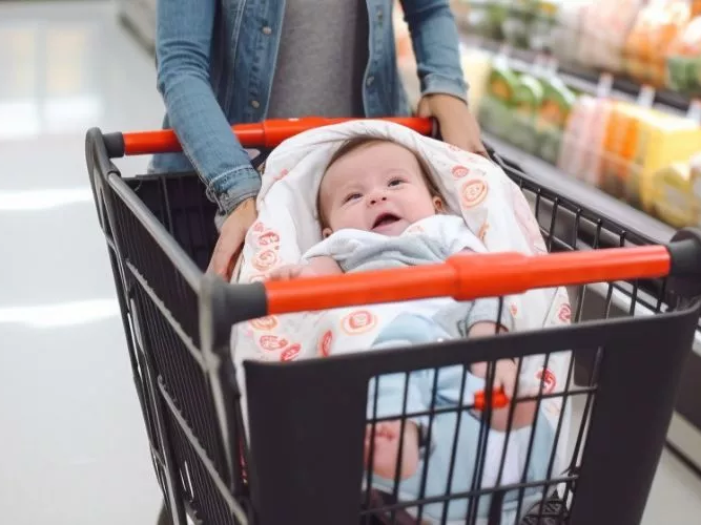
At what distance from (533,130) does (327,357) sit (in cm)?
270

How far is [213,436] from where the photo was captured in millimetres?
963

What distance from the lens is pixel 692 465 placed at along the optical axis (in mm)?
2149

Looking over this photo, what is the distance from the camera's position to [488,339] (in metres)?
0.82

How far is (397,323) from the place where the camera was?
111 cm

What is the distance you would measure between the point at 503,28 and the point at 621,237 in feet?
8.13

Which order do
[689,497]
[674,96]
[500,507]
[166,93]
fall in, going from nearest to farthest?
[500,507], [166,93], [689,497], [674,96]

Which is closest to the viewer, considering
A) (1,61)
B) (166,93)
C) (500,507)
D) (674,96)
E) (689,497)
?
(500,507)

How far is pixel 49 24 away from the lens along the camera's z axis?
31.6 ft

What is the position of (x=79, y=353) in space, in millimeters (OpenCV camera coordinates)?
(-813, 273, 2658)

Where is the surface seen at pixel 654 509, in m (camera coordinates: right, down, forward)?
(0.70, 0.57, 1.98)

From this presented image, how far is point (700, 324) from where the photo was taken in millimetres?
2131

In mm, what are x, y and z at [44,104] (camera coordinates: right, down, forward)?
(-2096, -1085, 6084)

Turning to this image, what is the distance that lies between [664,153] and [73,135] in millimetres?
3733

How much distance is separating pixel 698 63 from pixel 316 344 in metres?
1.75

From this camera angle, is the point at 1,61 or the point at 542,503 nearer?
the point at 542,503

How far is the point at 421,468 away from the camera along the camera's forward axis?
95 centimetres

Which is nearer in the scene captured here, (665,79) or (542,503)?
(542,503)

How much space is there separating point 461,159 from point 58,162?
360 centimetres

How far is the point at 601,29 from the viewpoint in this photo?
289 centimetres

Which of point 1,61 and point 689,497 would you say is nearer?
point 689,497

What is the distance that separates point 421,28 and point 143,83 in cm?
509

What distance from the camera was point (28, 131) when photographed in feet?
17.5
